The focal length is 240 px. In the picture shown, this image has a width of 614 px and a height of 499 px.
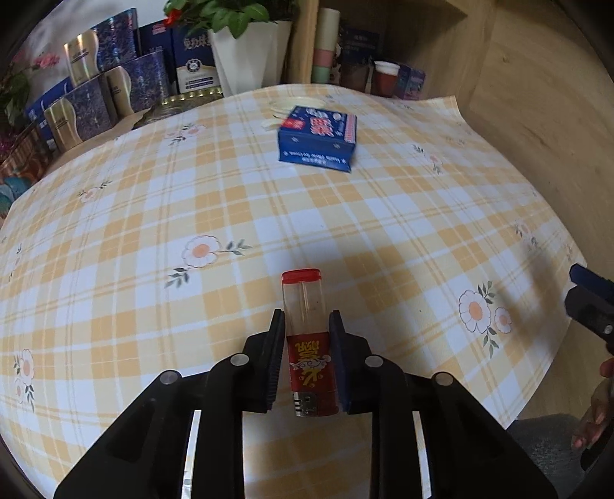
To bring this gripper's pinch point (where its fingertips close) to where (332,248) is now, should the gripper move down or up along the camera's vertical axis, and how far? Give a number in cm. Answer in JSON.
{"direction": "up", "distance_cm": 4.0}

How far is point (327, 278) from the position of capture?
0.167 meters

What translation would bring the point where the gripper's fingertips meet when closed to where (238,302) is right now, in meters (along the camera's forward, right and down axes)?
(0.020, -0.044, -0.004)

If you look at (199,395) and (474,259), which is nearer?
(199,395)

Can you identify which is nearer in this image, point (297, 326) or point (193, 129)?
point (297, 326)

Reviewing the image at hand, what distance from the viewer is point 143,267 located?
0.157 m

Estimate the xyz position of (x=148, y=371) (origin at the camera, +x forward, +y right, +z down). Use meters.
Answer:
(0.114, -0.102, 0.075)

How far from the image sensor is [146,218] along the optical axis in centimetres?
18.5

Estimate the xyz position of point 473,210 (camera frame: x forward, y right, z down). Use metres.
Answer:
(0.234, 0.207, -0.055)

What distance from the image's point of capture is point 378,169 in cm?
25.3

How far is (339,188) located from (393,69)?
0.484 metres

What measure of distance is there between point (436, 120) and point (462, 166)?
21.6cm

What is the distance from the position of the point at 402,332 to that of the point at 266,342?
0.099 meters

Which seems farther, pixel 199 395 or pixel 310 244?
pixel 310 244

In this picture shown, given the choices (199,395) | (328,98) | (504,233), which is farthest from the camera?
(328,98)

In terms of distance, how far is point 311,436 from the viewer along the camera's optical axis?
0.346 ft

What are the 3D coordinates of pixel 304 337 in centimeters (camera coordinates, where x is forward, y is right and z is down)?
(11.4, -0.1, 4.1)

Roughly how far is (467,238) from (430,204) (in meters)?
0.056

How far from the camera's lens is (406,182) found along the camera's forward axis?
24.5 centimetres

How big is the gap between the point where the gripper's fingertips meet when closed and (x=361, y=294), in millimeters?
50

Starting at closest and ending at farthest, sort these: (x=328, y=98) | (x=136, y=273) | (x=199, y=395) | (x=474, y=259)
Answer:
(x=199, y=395) → (x=136, y=273) → (x=474, y=259) → (x=328, y=98)

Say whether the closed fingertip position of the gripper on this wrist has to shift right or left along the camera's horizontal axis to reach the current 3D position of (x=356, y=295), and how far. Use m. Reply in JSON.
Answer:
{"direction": "right", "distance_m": 0.035}

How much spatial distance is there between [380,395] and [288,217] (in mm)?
160

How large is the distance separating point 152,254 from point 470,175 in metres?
0.419

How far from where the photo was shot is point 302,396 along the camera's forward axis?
0.338ft

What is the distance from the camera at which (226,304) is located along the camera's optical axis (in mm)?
148

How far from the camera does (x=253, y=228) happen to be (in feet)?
0.614
